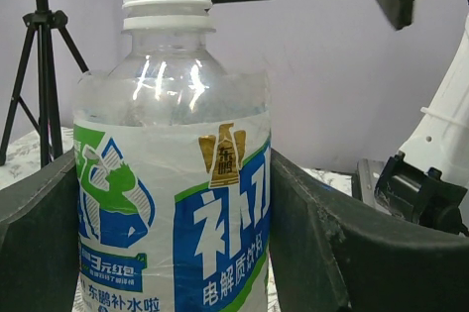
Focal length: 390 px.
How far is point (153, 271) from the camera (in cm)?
11.0
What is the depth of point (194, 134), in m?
0.102
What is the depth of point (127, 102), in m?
0.106
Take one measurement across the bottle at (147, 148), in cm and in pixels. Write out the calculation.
True size ≈ 5.8 cm
Opposite edges: (74, 148), (270, 148)
Size in the image = 270 − 74 = 196 px
